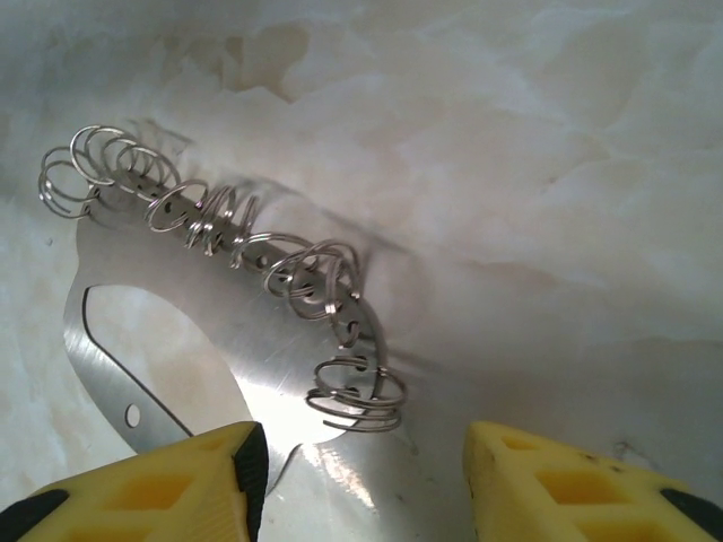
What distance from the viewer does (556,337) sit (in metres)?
0.10

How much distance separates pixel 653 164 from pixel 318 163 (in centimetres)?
8.7

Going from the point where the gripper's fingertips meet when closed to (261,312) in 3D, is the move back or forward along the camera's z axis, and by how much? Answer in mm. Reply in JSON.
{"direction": "forward", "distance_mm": 42}

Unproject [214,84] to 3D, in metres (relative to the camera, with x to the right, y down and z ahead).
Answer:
(-0.054, -0.070, 0.162)

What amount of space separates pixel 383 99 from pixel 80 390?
154 millimetres

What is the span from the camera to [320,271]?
12.8 cm

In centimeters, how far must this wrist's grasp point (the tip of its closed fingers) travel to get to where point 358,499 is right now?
2.8

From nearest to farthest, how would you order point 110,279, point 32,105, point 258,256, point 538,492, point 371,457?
1. point 538,492
2. point 371,457
3. point 258,256
4. point 110,279
5. point 32,105

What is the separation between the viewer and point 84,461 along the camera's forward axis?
162 millimetres

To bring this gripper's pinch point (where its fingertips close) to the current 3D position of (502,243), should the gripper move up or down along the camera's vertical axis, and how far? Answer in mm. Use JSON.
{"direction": "up", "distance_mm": 43}

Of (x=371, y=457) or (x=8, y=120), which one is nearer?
(x=371, y=457)

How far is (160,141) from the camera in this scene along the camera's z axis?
6.73 inches

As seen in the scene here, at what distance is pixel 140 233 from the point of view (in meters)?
0.17

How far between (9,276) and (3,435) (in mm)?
72

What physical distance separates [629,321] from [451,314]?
3.8 centimetres

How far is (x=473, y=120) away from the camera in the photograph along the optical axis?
0.11 metres

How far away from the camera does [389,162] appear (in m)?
0.12

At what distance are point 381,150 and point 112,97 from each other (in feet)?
0.45

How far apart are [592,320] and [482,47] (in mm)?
75

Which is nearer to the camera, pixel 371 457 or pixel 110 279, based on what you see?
pixel 371 457

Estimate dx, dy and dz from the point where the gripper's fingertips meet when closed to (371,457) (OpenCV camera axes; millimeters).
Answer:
(2, 11, 19)

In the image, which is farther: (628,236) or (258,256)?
(258,256)

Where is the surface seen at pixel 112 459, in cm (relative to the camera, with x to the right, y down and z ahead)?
(-8.8, 6.5, 15.5)

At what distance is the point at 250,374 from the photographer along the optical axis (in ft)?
0.44

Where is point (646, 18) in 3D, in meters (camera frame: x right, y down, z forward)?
(0.065, -0.058, 0.100)

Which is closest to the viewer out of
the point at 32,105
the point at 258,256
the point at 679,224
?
the point at 679,224

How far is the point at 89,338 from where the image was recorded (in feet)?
0.56
